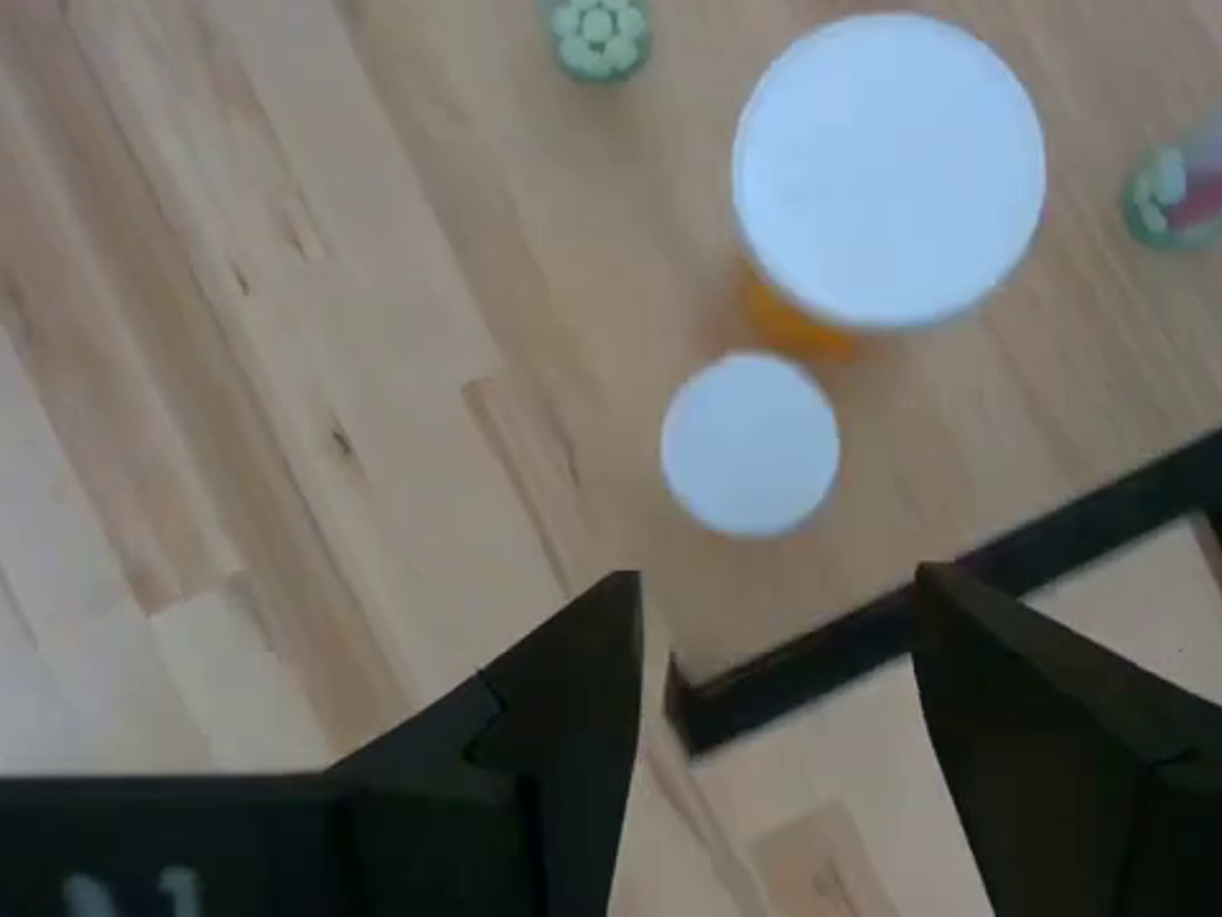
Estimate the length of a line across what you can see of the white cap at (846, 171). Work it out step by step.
Real size ≈ 4.2 cm
Endpoints: (734, 171), (1045, 171)
Apparent size = 1045 - 734 = 311 px
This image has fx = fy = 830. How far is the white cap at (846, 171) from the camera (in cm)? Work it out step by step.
Distance = focal length × real size / apparent size = 830 × 4.2 / 311 = 11.2 cm
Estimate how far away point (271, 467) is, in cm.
32.5
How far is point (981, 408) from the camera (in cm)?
17.8
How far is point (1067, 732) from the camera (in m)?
0.068
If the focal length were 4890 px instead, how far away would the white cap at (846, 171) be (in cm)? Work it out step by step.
Distance = focal length × real size / apparent size = 4890 × 4.2 / 311 = 66.0 cm
